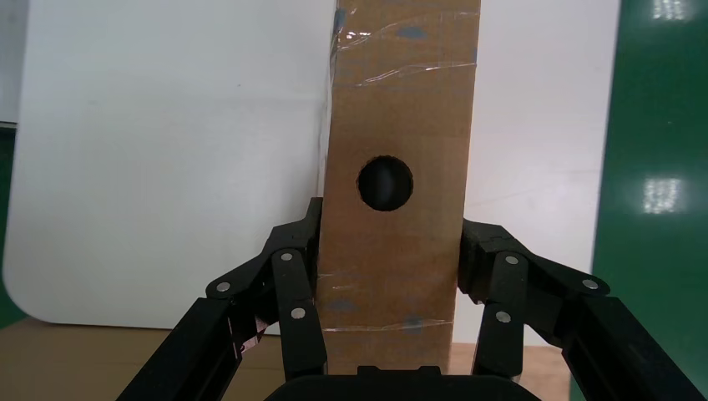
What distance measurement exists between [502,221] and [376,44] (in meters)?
0.290

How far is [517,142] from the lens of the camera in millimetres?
370

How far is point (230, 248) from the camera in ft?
1.143

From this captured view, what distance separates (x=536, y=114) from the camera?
14.62 inches

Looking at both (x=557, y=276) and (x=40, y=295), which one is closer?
(x=557, y=276)

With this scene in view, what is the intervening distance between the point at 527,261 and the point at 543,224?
0.962 ft

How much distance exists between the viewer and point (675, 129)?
38.8 cm

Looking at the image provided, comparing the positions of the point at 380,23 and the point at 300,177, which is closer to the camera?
the point at 380,23

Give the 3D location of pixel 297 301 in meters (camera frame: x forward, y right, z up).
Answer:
(0.097, -0.016, -0.026)

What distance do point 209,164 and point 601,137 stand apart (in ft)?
1.308

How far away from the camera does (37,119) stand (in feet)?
1.099

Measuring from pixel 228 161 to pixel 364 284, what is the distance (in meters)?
0.259

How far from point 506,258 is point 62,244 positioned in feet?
1.293

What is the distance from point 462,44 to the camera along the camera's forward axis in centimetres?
12.9

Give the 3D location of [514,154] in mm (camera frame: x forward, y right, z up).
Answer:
(370, 161, 51)

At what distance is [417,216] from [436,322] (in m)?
0.040

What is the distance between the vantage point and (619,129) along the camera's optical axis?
15.46 inches

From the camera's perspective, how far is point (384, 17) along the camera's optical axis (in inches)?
5.01

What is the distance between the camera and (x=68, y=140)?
13.27 inches

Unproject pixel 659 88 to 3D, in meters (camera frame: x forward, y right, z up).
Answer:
(0.388, 0.326, 0.125)
